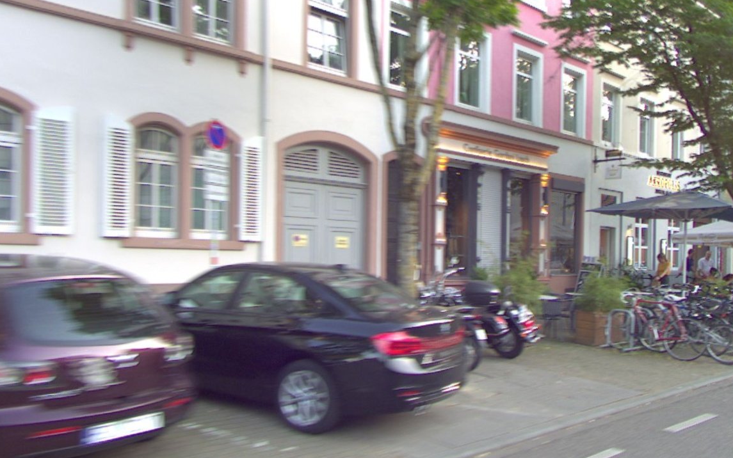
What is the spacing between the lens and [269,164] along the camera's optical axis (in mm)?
11817

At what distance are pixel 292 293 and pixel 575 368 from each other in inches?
184

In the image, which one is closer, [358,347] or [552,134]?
[358,347]

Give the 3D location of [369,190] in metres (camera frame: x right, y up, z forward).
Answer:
(0.07, 0.77, 13.53)

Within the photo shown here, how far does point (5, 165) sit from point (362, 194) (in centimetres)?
663

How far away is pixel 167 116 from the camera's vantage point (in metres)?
10.6

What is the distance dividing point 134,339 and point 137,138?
267 inches

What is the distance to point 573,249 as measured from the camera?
1895 centimetres

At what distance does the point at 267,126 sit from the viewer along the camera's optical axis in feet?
38.4

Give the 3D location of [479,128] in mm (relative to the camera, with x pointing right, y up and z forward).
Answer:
(2644, 2258, 15022)

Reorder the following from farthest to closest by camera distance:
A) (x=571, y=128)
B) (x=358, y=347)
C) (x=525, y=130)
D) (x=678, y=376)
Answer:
1. (x=571, y=128)
2. (x=525, y=130)
3. (x=678, y=376)
4. (x=358, y=347)

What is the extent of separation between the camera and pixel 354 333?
5.46 metres

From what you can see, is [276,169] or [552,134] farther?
[552,134]

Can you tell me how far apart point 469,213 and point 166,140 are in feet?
24.5

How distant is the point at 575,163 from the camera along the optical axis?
18.5 m

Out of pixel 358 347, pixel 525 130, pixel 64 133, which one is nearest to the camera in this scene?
pixel 358 347

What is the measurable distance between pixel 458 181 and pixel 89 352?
501 inches

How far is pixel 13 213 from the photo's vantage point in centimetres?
925

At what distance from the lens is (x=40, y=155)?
9.27 metres

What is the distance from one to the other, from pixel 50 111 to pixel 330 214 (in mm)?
5464

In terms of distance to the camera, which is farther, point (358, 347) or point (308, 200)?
point (308, 200)

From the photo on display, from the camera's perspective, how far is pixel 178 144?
10.8m

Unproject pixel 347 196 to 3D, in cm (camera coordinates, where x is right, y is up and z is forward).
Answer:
(-39, 66, 1334)
